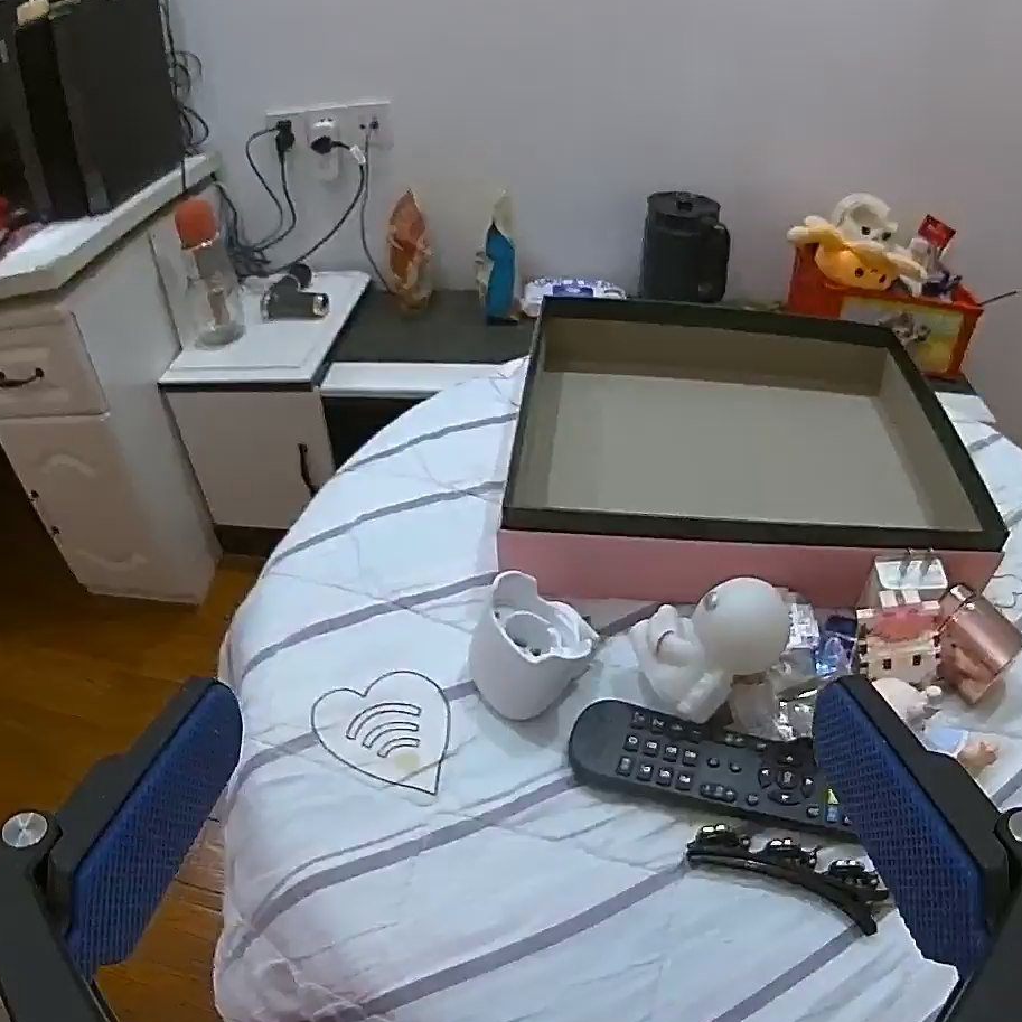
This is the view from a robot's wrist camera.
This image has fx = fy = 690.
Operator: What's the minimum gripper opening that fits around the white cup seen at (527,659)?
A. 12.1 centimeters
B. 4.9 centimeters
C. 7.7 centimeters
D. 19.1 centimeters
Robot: B. 4.9 centimeters
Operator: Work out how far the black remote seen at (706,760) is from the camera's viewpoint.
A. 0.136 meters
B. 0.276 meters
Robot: B. 0.276 meters
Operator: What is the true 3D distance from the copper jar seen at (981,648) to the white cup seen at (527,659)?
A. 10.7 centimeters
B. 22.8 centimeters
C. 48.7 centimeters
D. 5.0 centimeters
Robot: B. 22.8 centimeters
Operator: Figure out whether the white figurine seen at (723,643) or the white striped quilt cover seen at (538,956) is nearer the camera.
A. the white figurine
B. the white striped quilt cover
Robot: B. the white striped quilt cover
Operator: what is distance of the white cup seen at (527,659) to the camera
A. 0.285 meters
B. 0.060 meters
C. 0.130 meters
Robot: A. 0.285 meters
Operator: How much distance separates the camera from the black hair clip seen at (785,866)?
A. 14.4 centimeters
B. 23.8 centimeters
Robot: B. 23.8 centimeters
